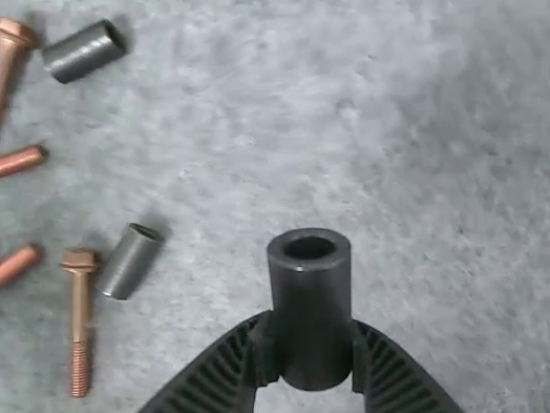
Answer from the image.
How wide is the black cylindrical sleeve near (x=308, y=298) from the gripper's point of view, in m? About 0.019 m
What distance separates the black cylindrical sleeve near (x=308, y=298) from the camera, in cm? About 10.8 cm
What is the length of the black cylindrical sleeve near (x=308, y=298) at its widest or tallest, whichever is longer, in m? About 0.041 m
